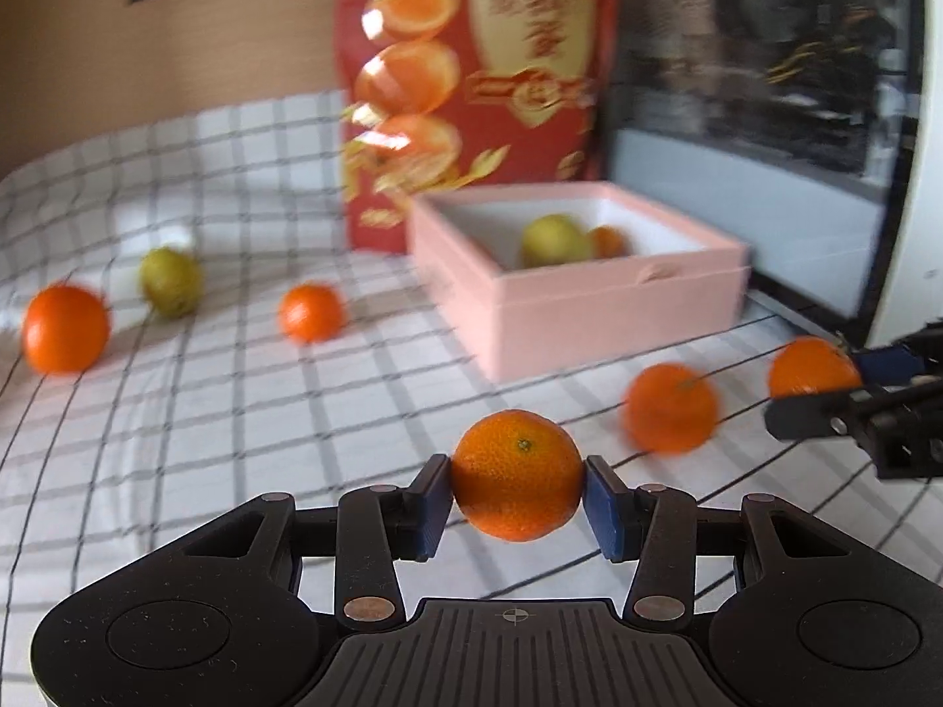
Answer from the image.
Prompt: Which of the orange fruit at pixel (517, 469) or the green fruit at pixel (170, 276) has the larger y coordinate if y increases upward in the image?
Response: The green fruit.

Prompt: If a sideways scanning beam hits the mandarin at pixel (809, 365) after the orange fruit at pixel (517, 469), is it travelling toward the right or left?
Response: Right.

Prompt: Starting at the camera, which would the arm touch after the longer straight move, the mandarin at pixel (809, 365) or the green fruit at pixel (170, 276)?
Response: The green fruit.

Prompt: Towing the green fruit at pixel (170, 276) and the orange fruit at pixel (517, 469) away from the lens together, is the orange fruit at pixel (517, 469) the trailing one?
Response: Yes.

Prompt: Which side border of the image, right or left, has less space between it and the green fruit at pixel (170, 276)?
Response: Left.

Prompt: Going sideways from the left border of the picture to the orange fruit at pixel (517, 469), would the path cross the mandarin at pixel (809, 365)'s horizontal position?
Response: No.

